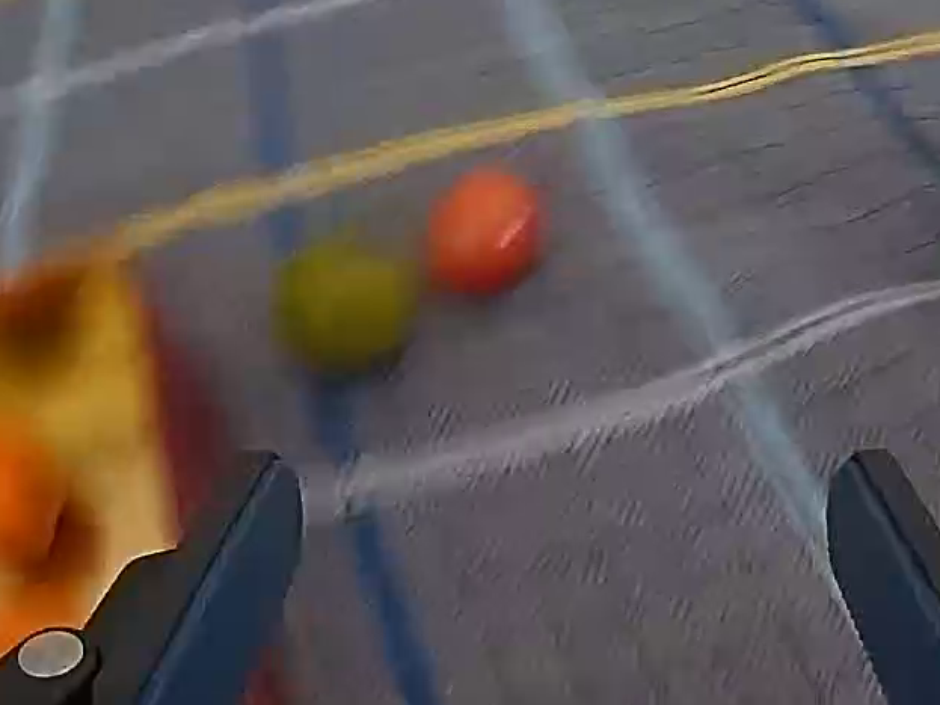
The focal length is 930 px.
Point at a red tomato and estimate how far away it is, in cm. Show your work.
Pixel: (485, 228)
Edges: (471, 297), (497, 167)
Apparent size = √((497 - 471)² + (297 - 167)²) = 133 px
True size ≈ 3.8 cm
Depth = focal length · true size / apparent size = 930 · 3.8 / 133 = 26.6 cm
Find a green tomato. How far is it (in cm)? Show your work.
Pixel: (344, 304)
Edges: (273, 292), (412, 327)
Apparent size = √((412 - 273)² + (327 - 292)²) = 143 px
True size ≈ 3.8 cm
Depth = focal length · true size / apparent size = 930 · 3.8 / 143 = 24.7 cm
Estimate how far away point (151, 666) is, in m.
0.07
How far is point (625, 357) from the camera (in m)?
0.25
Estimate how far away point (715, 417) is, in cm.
23.9
